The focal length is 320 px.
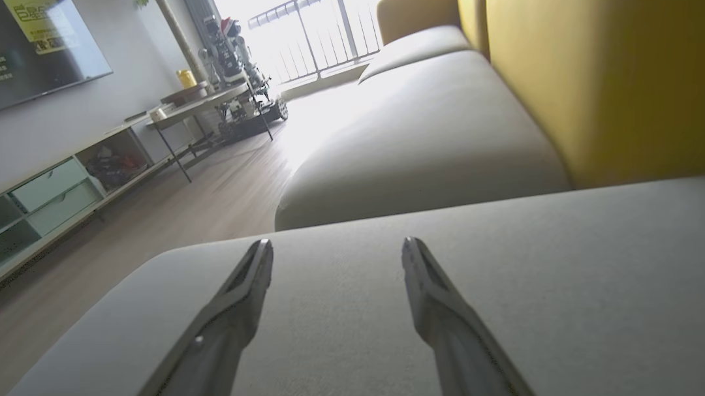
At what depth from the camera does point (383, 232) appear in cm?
42.9

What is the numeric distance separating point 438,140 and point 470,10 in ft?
3.886

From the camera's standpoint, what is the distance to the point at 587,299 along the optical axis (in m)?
0.264

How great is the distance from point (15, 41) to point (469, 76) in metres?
2.786

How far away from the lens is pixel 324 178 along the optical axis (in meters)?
0.683

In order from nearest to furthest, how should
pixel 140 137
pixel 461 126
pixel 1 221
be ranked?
1. pixel 461 126
2. pixel 1 221
3. pixel 140 137

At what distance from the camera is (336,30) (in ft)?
11.084

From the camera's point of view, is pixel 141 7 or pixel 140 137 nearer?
pixel 140 137

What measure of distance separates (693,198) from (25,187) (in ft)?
8.825

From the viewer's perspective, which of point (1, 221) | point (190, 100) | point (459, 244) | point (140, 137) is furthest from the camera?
point (190, 100)

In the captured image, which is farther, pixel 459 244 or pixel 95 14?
pixel 95 14

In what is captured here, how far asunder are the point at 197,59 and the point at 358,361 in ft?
11.853

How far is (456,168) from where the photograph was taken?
1.880 ft

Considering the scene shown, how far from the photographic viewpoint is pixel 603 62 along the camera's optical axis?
0.428m

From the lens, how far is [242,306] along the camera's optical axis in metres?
0.082

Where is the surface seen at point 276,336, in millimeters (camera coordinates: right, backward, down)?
(-76, -321, 138)

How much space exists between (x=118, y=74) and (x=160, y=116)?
905 millimetres

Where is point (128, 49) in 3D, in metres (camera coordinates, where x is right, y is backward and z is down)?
(-1.975, -2.682, -1.309)

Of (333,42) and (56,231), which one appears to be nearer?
(56,231)

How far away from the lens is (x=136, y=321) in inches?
16.82

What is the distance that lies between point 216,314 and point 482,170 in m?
0.547

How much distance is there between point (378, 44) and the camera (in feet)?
11.072

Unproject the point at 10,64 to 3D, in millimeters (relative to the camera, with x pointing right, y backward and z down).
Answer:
(-2193, -1840, -861)
